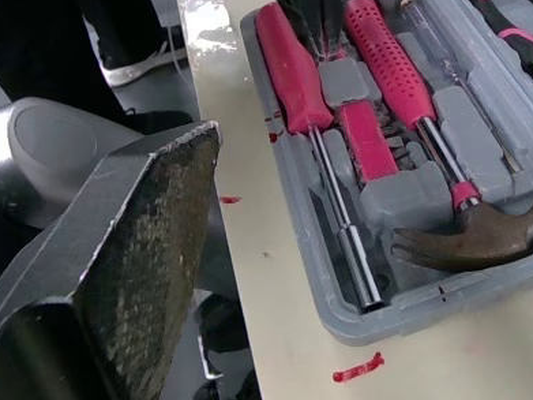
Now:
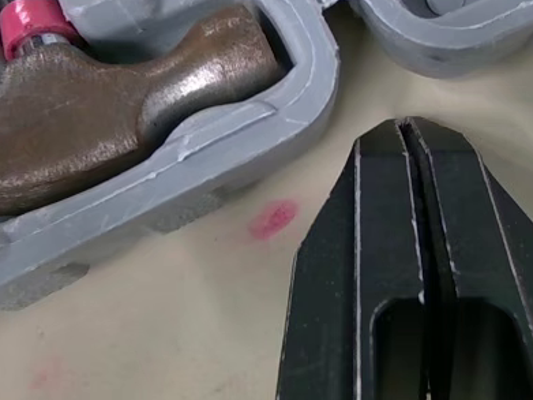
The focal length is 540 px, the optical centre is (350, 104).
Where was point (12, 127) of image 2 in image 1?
[477, 234]
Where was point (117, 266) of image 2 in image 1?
[497, 305]
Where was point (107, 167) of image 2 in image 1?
[515, 255]
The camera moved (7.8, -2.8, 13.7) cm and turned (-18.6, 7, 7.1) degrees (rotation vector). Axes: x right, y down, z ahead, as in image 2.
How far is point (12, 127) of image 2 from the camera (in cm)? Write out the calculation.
Same point in image 1: (477, 234)
Lens distortion: small
Without the rotation = (477, 234) rotated by (18.6, -7, -7.1) degrees = (411, 44)
Parallax in x = 411 − 12 = 399 px
Pixels from centre = 411 − 350 = 61 px
Depth = (focal length × move right − pixels from centre × move ahead) ÷ parallax = (540 × 7.8 − 61 × 13.7) ÷ 399 = (4212 − 835.7) ÷ 399 = 3376.3 ÷ 399 = 8.5 cm
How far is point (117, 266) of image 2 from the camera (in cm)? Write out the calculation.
Same point in image 1: (497, 305)
Lens distortion: small
Without the rotation = (497, 305) rotated by (18.6, -7, -7.1) degrees = (433, 105)
Parallax in x = 433 − 117 = 316 px
Pixels from centre = 433 − 350 = 83 px
Depth = (focal length × move right − pixels from centre × move ahead) ÷ parallax = (540 × 7.8 − 83 × 13.7) ÷ 316 = (4212 − 1137.1) ÷ 316 = 3074.9 ÷ 316 = 9.7 cm
